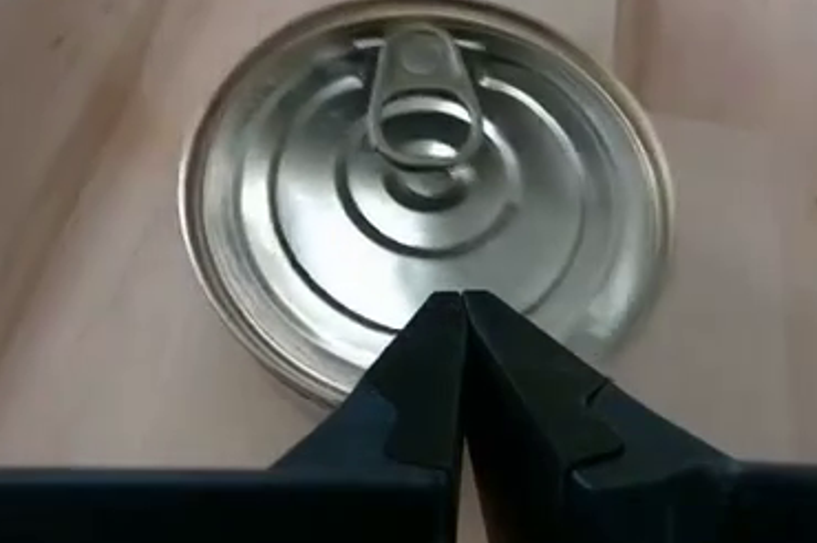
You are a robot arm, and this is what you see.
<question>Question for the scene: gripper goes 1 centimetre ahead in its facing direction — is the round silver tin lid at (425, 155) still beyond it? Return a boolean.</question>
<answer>true</answer>
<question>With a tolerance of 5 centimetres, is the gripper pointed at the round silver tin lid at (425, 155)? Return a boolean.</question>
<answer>true</answer>
